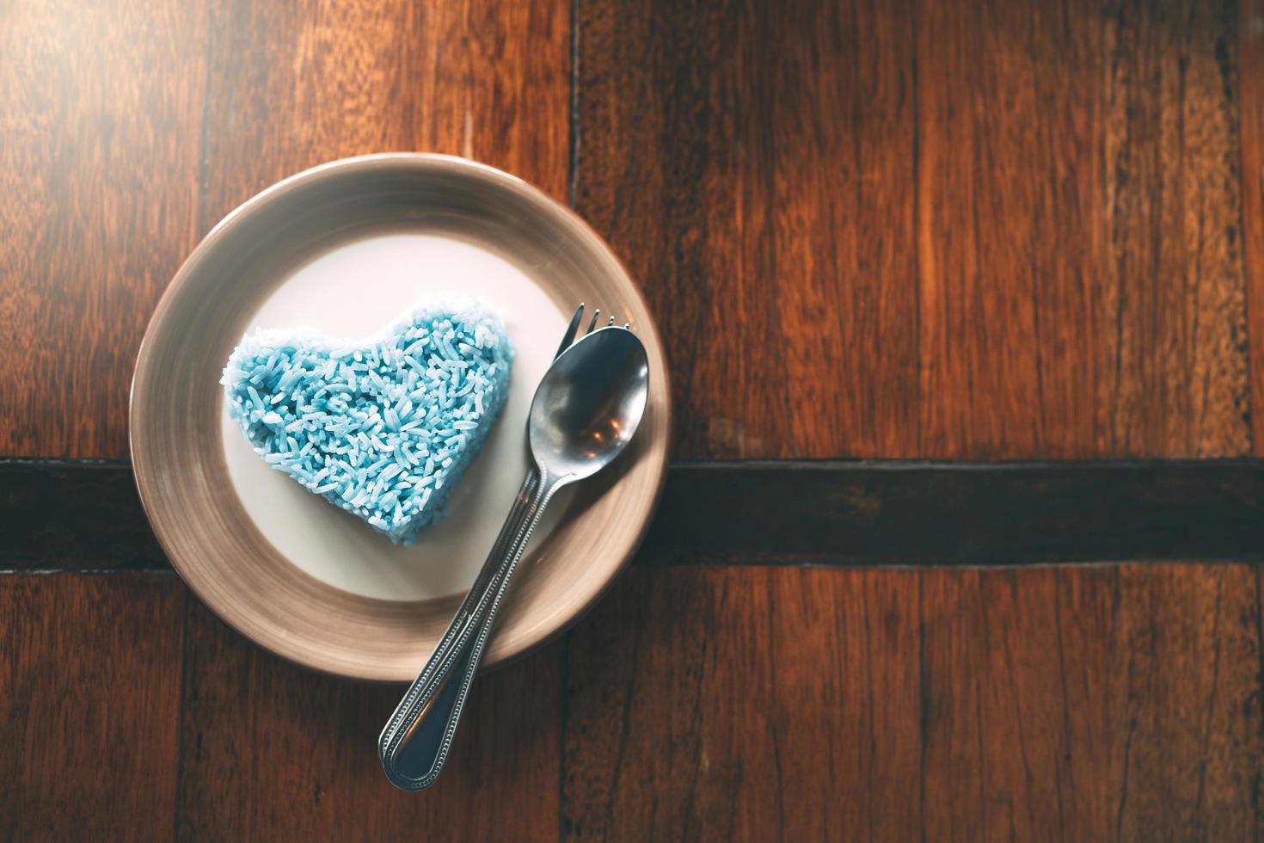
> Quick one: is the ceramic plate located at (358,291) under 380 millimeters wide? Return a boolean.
True
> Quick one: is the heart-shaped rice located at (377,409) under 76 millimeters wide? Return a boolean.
False
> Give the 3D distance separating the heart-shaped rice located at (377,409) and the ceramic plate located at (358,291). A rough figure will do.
Approx. 57 millimeters
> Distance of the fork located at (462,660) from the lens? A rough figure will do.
Approx. 341 millimeters
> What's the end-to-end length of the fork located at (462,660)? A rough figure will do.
Approx. 190 millimeters
